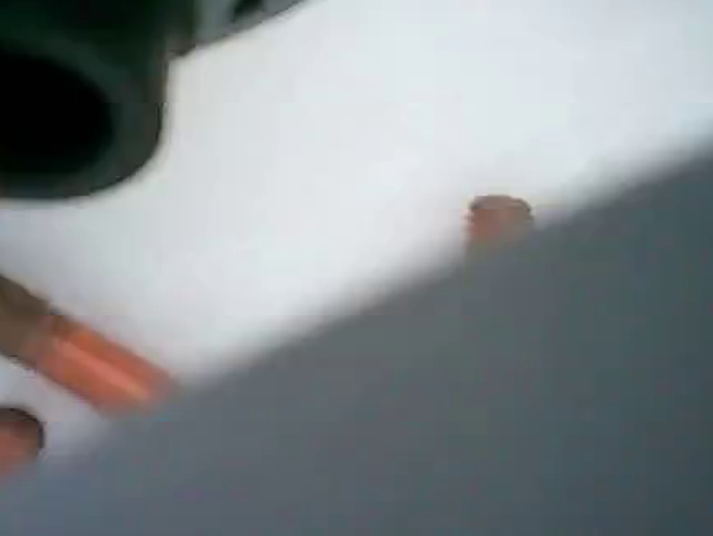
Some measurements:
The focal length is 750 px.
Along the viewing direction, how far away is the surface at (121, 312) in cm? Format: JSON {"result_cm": 24.7}
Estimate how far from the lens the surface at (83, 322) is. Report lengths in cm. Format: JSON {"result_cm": 24.5}
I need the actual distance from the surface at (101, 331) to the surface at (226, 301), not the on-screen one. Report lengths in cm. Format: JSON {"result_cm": 4.1}
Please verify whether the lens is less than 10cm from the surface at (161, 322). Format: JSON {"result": false}
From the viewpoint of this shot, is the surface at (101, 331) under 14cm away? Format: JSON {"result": false}
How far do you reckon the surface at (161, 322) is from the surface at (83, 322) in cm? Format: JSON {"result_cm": 2.5}
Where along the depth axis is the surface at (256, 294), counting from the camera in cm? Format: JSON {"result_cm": 25.1}
